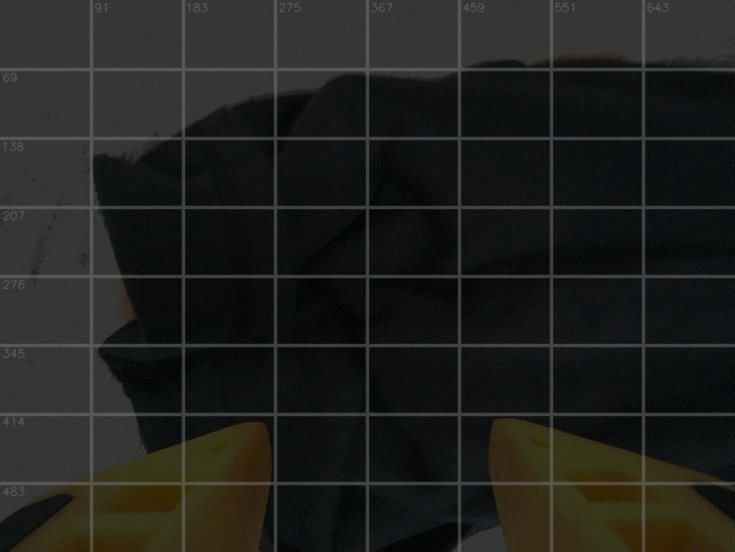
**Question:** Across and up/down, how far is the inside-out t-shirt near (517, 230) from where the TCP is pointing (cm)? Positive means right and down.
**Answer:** +5.8, -0.9

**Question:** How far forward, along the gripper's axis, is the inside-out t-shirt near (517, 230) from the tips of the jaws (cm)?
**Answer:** 10.4

